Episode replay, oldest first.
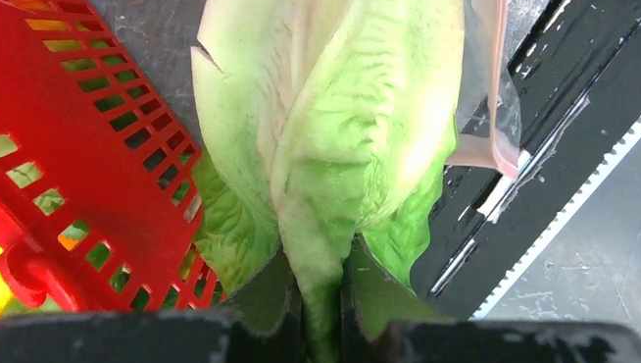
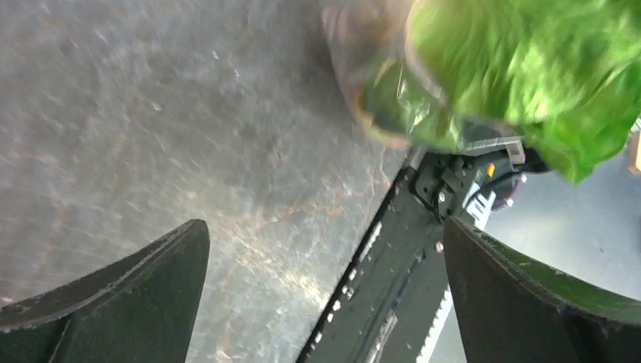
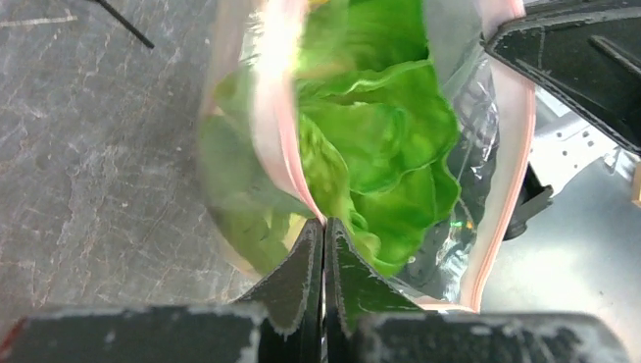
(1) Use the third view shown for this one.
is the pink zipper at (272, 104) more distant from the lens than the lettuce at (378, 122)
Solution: No.
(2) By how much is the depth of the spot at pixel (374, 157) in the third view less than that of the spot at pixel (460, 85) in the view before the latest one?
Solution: 5.0 cm.
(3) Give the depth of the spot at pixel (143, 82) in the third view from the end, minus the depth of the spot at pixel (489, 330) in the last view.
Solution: 31.6 cm.
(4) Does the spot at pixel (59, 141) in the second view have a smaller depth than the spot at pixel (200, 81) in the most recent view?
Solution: Yes.
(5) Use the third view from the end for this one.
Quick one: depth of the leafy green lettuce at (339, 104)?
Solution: About 9.7 cm.
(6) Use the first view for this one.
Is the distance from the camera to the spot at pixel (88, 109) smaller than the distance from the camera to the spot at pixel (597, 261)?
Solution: Yes.
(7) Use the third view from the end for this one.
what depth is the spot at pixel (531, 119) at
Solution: About 35.6 cm.
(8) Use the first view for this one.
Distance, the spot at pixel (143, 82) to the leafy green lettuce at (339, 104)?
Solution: About 30.1 cm.
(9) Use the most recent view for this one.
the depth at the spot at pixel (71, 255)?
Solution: About 36.8 cm.
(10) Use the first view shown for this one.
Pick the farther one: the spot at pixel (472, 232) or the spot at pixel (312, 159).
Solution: The spot at pixel (472, 232).
